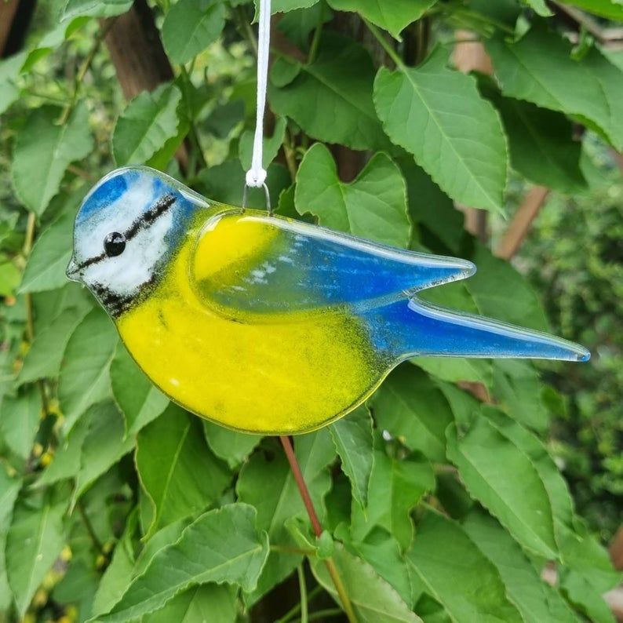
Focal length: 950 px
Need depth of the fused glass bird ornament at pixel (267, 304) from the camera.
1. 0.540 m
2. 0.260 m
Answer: 2
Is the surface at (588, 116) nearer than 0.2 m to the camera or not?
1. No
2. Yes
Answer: 1
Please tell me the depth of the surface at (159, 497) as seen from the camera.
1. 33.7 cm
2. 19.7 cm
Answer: 1
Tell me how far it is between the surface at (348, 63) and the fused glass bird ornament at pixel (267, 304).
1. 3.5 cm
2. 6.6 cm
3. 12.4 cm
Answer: 3
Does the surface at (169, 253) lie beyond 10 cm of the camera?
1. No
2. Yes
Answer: 2
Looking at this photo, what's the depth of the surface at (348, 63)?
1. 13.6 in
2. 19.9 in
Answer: 1
